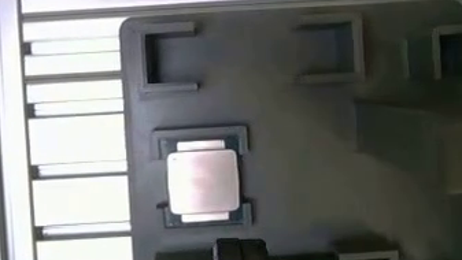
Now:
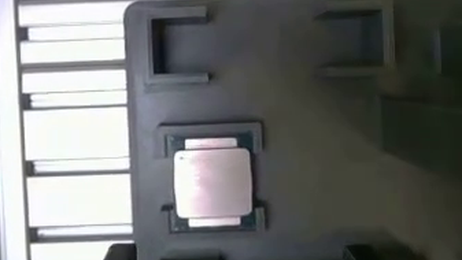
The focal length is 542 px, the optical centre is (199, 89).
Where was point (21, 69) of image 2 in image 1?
[25, 80]
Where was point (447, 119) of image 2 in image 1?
[406, 119]
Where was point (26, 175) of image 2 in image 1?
[32, 179]
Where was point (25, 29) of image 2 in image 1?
[28, 44]
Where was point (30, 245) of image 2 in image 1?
[36, 243]
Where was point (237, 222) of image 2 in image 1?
[226, 217]
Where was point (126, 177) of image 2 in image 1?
[124, 178]
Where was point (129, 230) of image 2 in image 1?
[127, 227]
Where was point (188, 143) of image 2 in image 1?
[180, 145]
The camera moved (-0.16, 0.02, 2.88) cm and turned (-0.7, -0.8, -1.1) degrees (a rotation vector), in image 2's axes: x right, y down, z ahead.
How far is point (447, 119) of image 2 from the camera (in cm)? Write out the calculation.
In image 1: (406, 119)
Lens distortion: small
Without the rotation = (406, 119) rotated by (0.7, 0.8, 1.1) degrees = (414, 117)
Parallax in x = 414 - 447 = -33 px
Pixels from centre = 414 - 199 = 215 px
Depth = (focal length * move right - pixels from centre * move ahead) / parallax = (542 * (-0.16) - 215 * 2.88) / (-33) = (-86.72 - 619.2) / (-33) = -705.92 / (-33) = 21.4 cm
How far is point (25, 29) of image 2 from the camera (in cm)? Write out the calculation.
In image 1: (28, 44)
Lens distortion: small
Without the rotation = (28, 44) rotated by (0.7, 0.8, 1.1) degrees = (37, 34)
Parallax in x = 37 - 25 = 12 px
Pixels from centre = 37 - 199 = -162 px
Depth = (focal length * move right - pixels from centre * move ahead) / parallax = (542 * (-0.16) - (-162) * 2.88) / 12 = (-86.72 - (-466.56)) / 12 = 379.84 / 12 = 31.7 cm
